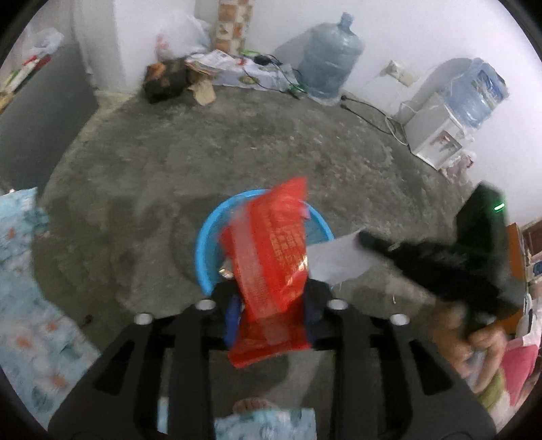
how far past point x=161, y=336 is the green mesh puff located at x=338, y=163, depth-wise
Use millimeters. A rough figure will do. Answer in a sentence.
The camera can't see the green mesh puff from here.
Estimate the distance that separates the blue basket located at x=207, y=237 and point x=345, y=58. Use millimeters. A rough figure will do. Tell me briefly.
Around 912 mm, point to point.
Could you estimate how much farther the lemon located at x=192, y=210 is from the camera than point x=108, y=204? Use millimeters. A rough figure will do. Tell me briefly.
I can't tell, because I don't see any lemon.
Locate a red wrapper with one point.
x=271, y=267
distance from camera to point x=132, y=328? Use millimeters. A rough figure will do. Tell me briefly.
About 58 mm from the camera.
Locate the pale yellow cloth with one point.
I can't find the pale yellow cloth in this picture.
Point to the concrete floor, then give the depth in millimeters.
x=237, y=142, 690 mm
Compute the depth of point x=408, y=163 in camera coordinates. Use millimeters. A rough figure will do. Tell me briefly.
That's 900 mm.
